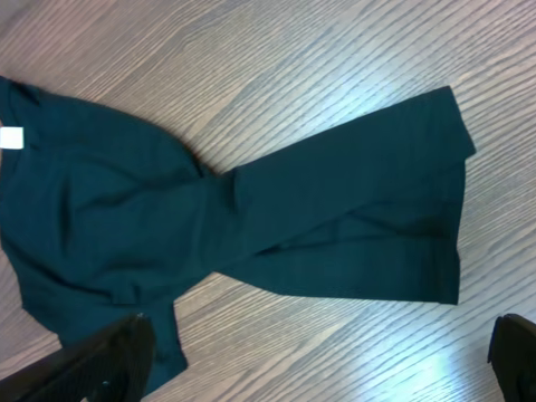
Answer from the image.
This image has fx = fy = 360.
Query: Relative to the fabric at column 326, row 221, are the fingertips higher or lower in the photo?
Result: lower
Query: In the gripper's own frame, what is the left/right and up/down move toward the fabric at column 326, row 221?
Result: right by 0.003 meters, down by 0.116 meters
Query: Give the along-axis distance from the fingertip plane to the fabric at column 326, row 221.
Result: 0.279 meters
